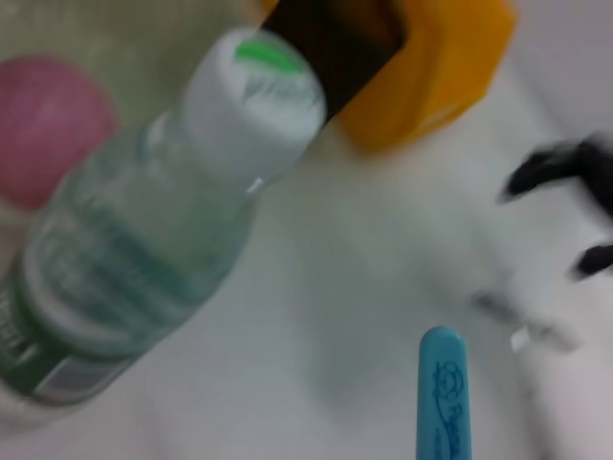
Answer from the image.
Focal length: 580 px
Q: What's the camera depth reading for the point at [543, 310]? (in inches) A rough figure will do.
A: 20 in.
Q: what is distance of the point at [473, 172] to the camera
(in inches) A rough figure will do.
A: 22 in.
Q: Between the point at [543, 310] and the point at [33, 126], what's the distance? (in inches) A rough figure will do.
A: 17 in.
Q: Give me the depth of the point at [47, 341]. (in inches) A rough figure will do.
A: 8 in.
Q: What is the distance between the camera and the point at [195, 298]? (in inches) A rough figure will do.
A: 7 in.
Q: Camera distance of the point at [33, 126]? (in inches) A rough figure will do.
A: 10 in.
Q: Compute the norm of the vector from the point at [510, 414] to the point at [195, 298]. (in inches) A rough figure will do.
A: 13 in.
